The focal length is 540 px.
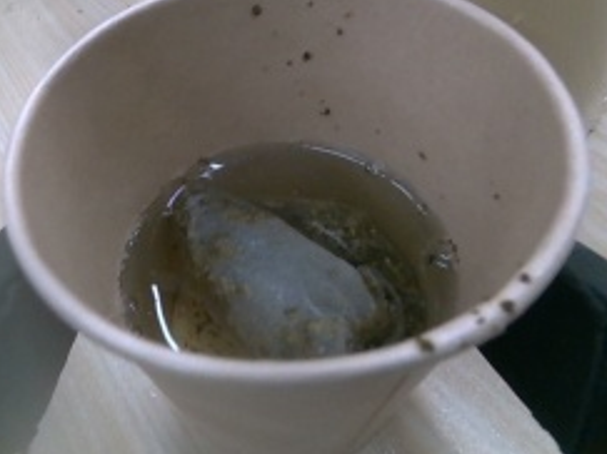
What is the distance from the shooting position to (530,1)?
11.6 centimetres

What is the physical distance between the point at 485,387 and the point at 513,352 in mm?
52

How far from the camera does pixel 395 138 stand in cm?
9.7

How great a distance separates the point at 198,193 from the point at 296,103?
24 millimetres

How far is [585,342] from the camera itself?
7.5cm

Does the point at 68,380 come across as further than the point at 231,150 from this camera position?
Yes

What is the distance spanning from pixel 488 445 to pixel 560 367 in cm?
5.8

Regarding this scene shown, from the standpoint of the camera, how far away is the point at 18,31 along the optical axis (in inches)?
8.78

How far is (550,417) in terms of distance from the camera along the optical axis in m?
0.082

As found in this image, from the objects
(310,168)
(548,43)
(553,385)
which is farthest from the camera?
(548,43)

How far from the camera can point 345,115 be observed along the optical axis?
99 millimetres

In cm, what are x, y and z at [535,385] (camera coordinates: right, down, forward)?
(3.3, 2.2, 8.5)

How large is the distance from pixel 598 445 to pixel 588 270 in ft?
0.074

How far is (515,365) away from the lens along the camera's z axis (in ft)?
0.290

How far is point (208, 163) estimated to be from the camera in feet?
0.341

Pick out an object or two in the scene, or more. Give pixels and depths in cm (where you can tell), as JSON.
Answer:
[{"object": "cup", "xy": [291, 88], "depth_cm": 9.7}, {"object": "soaked tea bag", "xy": [271, 275]}]

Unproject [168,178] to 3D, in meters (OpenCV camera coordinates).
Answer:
(-0.026, -0.009, 0.100)

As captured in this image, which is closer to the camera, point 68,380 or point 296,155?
point 296,155
